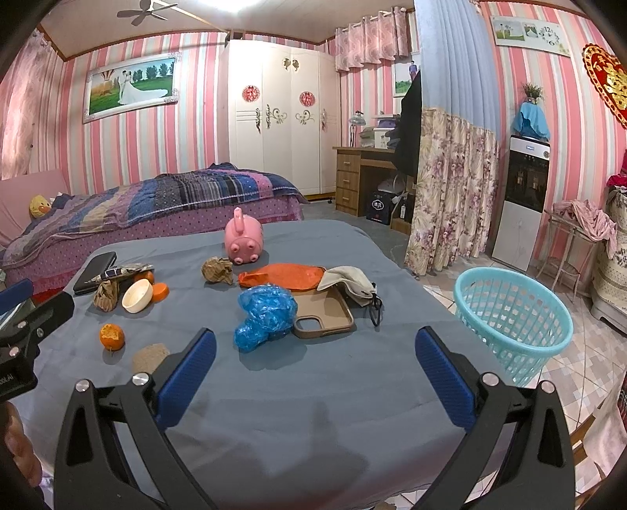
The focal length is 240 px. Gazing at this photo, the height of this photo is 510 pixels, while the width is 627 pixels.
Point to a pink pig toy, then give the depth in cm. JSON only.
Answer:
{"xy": [242, 236], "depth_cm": 41.4}

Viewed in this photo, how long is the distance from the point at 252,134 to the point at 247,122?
160 millimetres

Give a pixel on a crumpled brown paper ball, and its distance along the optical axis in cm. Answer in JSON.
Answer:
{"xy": [218, 270], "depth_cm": 36.6}

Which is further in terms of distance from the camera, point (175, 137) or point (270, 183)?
point (175, 137)

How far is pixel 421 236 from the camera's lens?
121.6cm

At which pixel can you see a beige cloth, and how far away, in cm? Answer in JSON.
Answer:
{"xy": [347, 281], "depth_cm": 32.1}

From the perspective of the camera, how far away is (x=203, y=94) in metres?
2.381

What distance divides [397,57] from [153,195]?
283.1 cm

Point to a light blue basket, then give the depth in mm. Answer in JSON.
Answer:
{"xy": [511, 320], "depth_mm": 383}

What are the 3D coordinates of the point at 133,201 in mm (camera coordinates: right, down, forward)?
(-1029, -323, 1064)

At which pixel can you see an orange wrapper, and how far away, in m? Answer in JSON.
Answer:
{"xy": [282, 275], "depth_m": 0.365}

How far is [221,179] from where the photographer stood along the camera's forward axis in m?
1.308

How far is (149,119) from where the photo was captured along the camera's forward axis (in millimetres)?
2126

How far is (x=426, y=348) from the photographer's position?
3.77 inches

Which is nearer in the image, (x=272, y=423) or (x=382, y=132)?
(x=272, y=423)

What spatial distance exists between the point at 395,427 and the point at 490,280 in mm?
391

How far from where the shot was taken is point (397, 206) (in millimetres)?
2170

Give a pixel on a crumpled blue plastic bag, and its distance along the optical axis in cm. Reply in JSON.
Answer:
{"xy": [265, 316], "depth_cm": 25.2}

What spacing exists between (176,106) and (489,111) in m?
3.296

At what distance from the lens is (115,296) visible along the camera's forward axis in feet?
0.985

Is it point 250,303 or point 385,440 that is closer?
point 385,440

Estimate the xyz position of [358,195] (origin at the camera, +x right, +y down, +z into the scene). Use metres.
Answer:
(0.469, -0.659, 2.459)

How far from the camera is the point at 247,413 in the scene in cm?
17.9
